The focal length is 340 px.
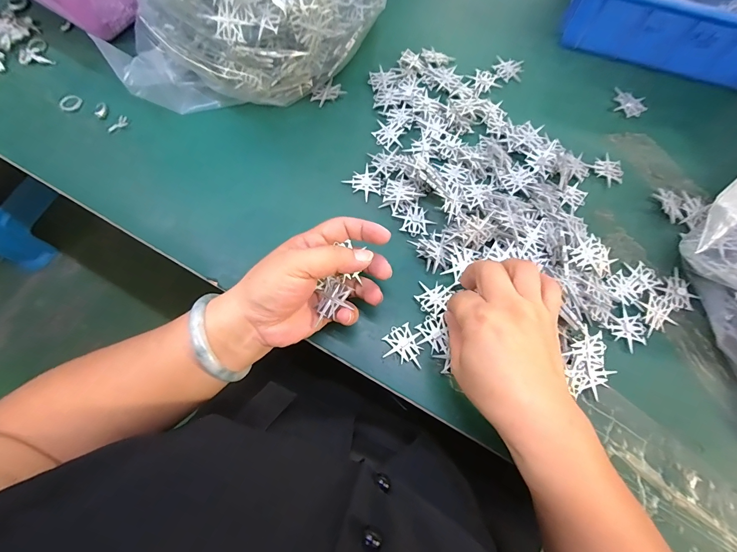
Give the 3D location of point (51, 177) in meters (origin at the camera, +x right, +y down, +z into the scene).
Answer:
(-0.311, -0.096, 0.332)

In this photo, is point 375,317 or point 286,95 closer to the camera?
point 375,317

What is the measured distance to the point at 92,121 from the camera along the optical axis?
1.175ft

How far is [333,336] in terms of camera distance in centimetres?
29.8

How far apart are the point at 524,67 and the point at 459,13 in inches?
9.98

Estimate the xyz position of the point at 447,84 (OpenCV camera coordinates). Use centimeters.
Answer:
(8.8, -21.3, 37.9)

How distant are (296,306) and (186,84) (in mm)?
298

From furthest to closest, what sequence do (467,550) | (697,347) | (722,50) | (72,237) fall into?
(72,237)
(722,50)
(697,347)
(467,550)

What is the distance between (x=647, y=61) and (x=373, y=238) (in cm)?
40.0

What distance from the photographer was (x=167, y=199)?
0.34 metres

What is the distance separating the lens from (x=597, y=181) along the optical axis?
1.145 ft

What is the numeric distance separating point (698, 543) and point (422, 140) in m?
0.41

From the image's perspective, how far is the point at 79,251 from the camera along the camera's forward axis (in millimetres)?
1063

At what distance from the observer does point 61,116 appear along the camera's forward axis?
361mm

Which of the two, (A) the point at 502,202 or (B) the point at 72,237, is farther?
(B) the point at 72,237

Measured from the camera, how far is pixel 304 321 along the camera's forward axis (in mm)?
257

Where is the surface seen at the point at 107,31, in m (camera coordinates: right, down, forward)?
(-0.290, -0.272, 0.377)

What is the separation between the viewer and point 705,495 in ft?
0.88

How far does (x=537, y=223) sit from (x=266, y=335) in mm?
260

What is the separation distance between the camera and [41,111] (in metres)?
0.36

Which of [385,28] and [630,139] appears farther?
[385,28]

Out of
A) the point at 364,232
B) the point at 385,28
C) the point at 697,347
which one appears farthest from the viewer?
the point at 385,28

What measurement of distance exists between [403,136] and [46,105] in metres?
0.38
